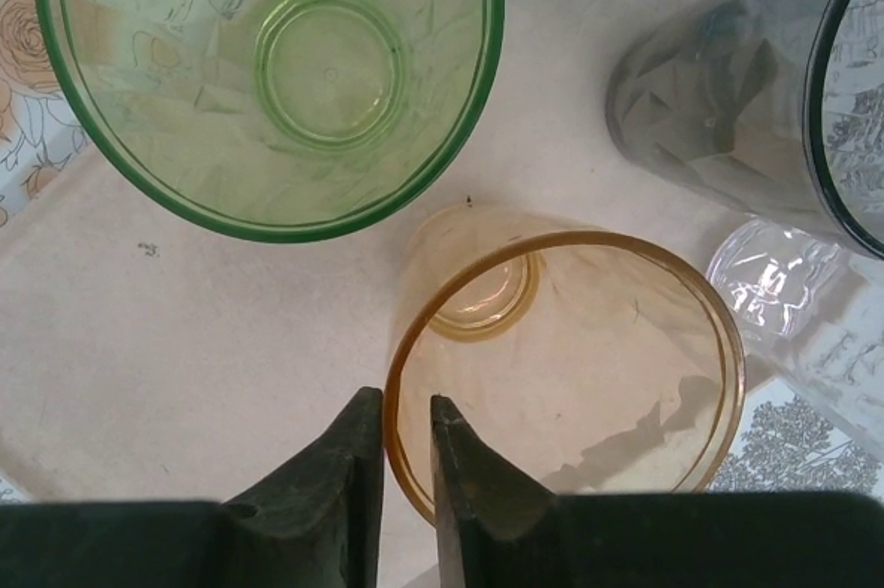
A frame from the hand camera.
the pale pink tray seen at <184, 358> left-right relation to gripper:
left
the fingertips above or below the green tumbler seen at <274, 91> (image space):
below
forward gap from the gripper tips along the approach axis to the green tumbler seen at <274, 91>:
141 mm
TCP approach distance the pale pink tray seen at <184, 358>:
82 mm
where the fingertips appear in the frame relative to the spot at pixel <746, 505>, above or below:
above
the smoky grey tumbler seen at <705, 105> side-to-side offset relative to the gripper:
right 79 mm
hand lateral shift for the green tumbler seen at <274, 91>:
left 54 mm
